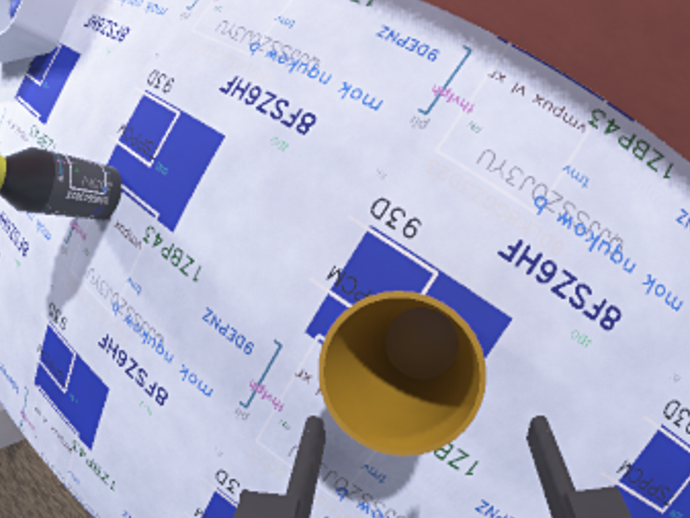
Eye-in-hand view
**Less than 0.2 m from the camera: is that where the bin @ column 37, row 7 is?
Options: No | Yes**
No

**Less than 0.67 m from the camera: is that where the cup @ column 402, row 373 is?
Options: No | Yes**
Yes

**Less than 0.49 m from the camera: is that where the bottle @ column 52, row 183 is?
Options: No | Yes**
Yes

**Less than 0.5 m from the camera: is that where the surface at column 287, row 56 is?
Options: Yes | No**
Yes

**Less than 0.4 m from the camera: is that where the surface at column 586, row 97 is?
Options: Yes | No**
Yes

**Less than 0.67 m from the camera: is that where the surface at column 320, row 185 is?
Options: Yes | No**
Yes

